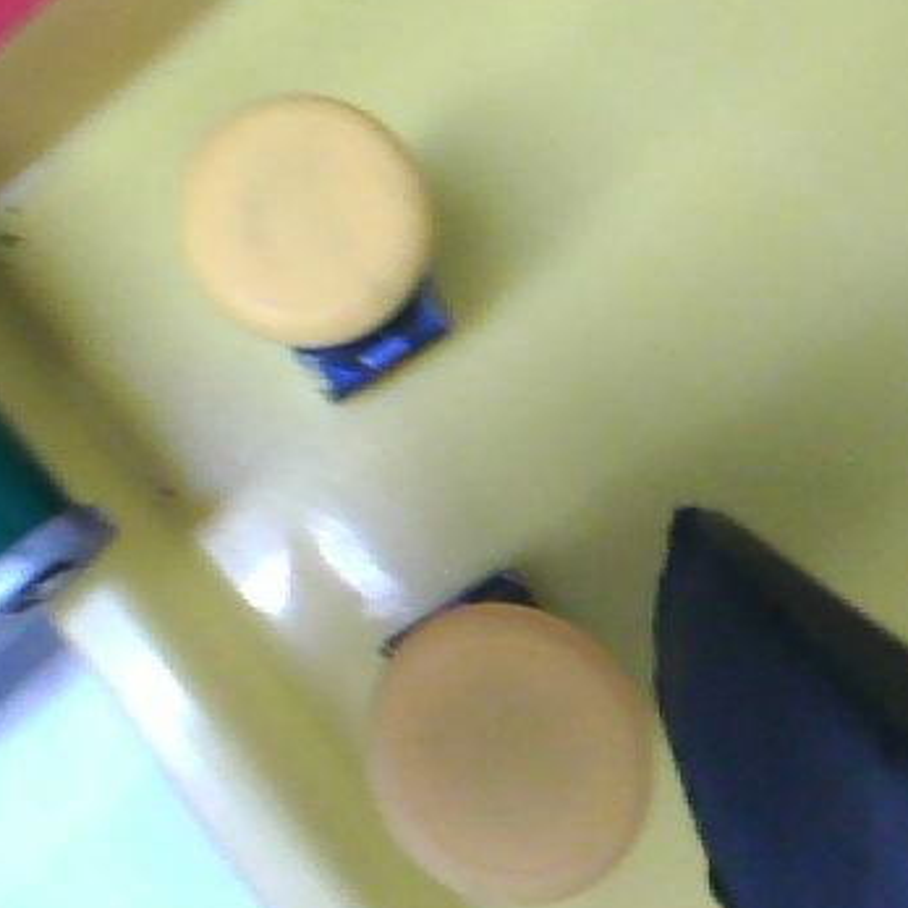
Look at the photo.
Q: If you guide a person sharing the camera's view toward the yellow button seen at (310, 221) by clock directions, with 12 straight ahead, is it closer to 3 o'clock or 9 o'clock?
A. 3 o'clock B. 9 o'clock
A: B
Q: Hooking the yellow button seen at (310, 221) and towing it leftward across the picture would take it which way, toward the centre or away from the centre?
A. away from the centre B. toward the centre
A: A
